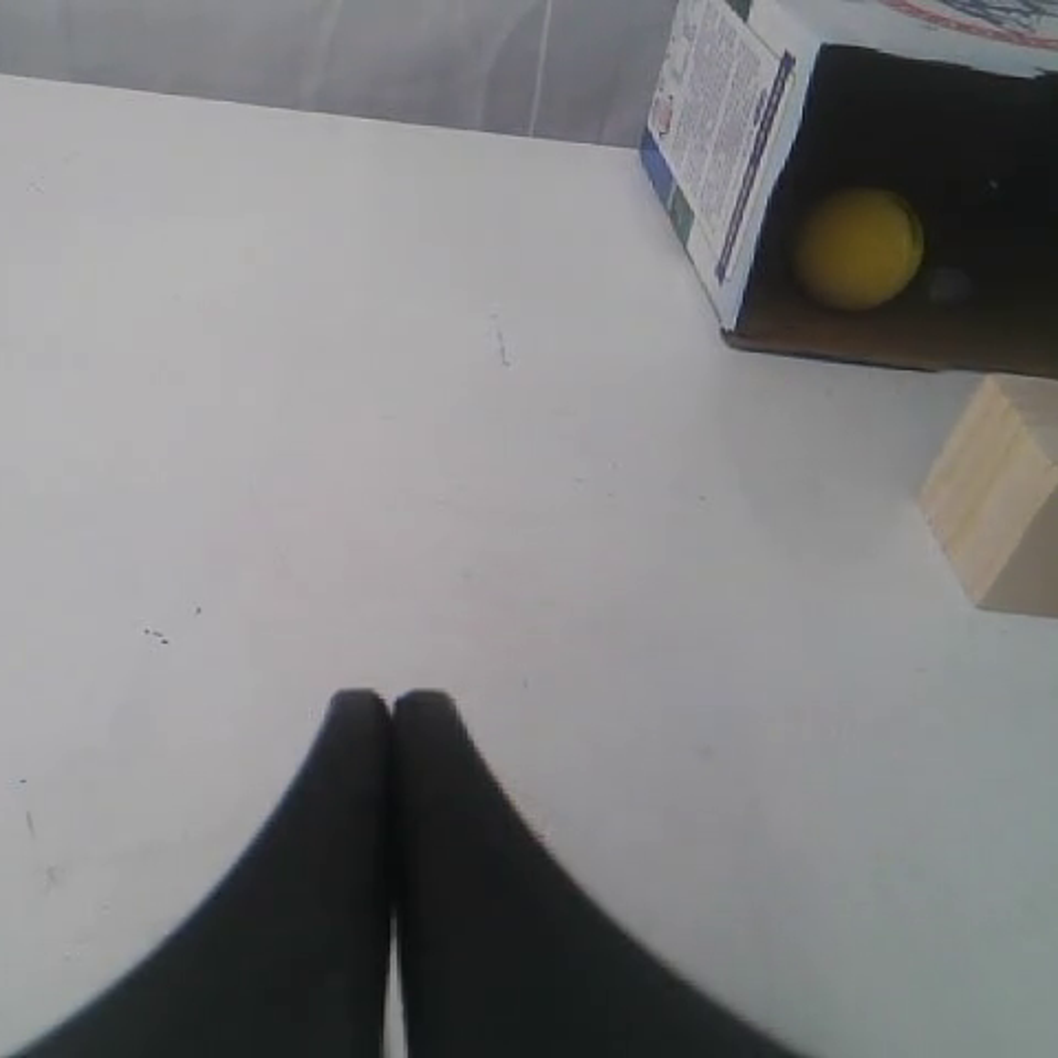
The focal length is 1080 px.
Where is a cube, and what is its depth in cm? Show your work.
Location: (1010, 490)
Endpoints: (1001, 378), (1001, 611)
Apparent size = 611 - 378 = 233 px
Actual size ~ 8.1 cm
Distance = focal length * actual size / apparent size = 1080 * 8.1 / 233 = 37.5 cm
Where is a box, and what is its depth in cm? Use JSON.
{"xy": [728, 133], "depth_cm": 50.1}
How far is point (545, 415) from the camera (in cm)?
43.8
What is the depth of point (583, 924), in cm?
7.3
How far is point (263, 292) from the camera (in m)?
0.493
